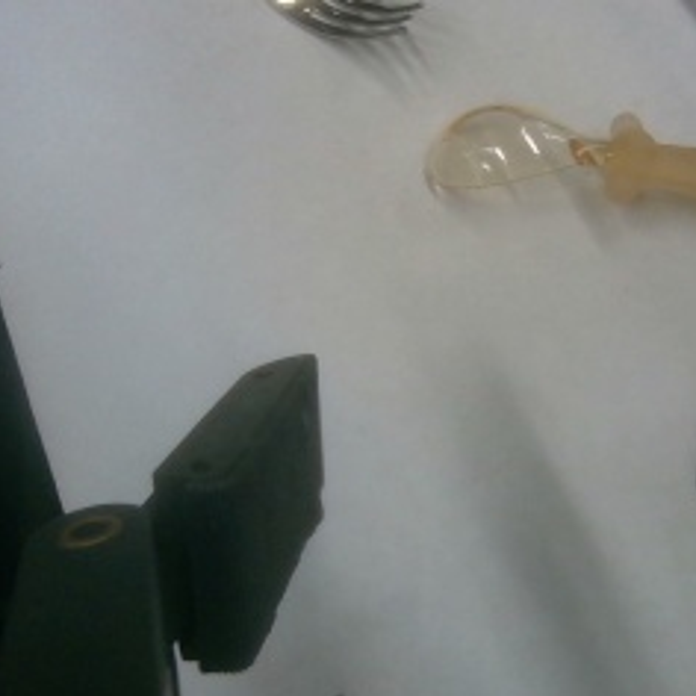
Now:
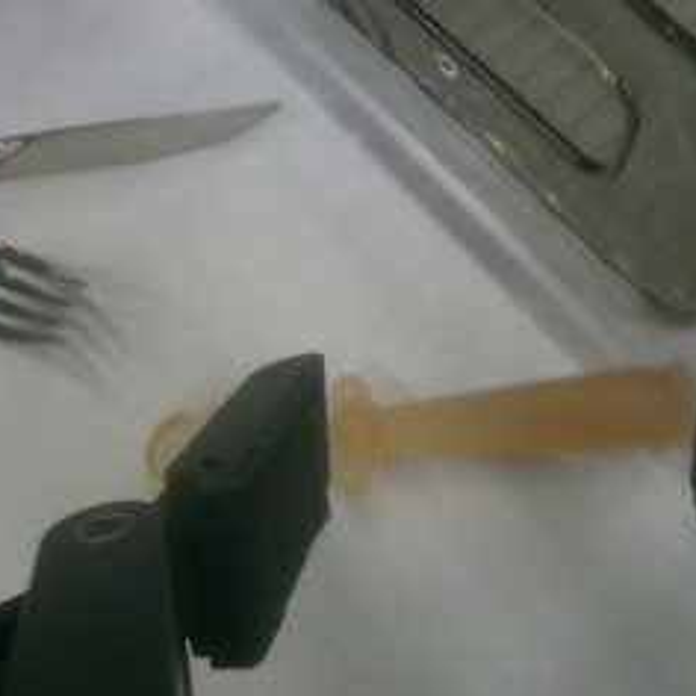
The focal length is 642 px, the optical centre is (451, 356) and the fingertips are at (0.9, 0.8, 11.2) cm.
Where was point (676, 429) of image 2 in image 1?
out of view
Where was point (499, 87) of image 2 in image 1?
out of view
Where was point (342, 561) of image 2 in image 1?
[580, 269]
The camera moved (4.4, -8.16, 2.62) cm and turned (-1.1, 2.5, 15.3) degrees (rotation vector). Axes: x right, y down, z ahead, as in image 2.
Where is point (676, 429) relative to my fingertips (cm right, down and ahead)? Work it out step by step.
Same point in image 1: out of view, so can't triangulate
Estimated depth ≈ 14.1 cm
Right of the camera = (x − centre x) × depth / focal length = (676 − 451) × 14.1 / 642 = 4.9 cm
Down from the camera = (y − centre y) × depth / focal length = (429 − 356) × 14.1 / 642 = 1.6 cm
Offset = (right, down, depth) − fingertips = (4.9, 1.6, 14.1) − (0.9, 0.8, 11.2) = (4.0, 0.8, 2.9) cm
If I closed now, would that point be between the fingertips? no
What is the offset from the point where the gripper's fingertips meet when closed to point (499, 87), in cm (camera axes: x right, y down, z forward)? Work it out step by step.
Same point in image 1: out of view, so can't triangulate
Estimated depth ≈ 14.0 cm
Right of the camera = (x − centre x) × depth / focal length = (499 − 451) × 14.0 / 642 = 1.0 cm
Down from the camera = (y − centre y) × depth / focal length = (87 − 356) × 14.0 / 642 = -5.9 cm
Offset = (right, down, depth) − fingertips = (1.0, -5.9, 14.0) − (0.9, 0.8, 11.2) = (0.1, -6.7, 2.8) cm
If I closed now, would that point be between the fingertips? no
